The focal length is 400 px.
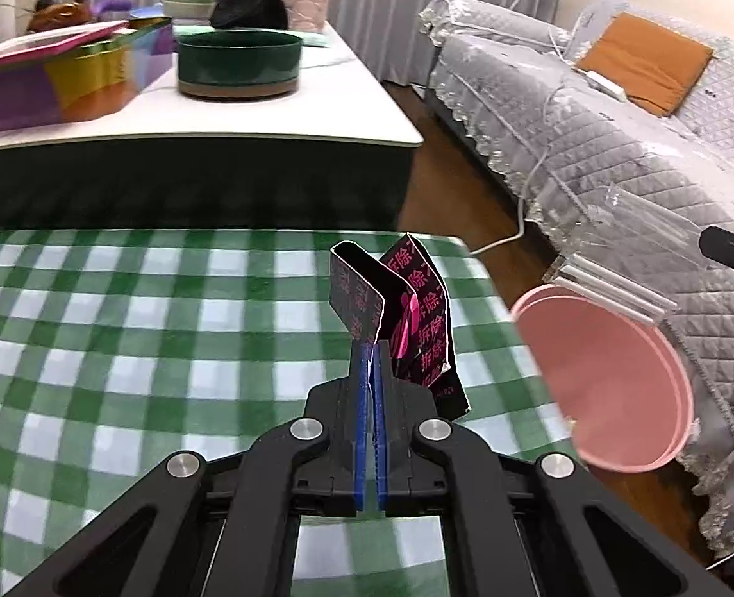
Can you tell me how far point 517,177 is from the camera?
38.86 inches

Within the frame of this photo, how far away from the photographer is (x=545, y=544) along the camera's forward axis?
5.8 centimetres

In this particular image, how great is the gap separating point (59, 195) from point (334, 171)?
27.3cm

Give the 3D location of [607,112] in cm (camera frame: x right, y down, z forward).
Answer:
(54.6, -40.3, 69.7)

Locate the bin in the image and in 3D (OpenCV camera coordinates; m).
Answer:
(609, 385), at (0.324, 0.127, 0.453)

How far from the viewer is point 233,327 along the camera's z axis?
0.278 metres

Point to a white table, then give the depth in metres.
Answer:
(243,129), 0.294 metres

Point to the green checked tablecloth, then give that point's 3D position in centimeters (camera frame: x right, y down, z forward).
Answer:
(83, 348), at (-20.6, 4.3, 23.4)

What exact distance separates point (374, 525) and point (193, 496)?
0.165 meters

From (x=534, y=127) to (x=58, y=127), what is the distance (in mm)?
1006

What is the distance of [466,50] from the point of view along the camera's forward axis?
1.205 m

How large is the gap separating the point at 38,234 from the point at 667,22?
1916mm

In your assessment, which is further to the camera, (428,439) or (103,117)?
(103,117)

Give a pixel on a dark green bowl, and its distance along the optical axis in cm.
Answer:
(239,63), 31.4 cm

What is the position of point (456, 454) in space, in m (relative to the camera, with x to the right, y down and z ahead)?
(0.018, 0.032, 0.074)

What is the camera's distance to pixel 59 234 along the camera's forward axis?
302 millimetres

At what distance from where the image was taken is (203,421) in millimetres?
222

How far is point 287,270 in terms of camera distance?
1.078 ft

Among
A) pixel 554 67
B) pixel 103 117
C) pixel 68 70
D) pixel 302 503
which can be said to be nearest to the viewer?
pixel 302 503

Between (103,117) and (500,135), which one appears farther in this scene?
(500,135)

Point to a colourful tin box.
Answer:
(50, 84)

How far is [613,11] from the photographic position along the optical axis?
1.150 metres
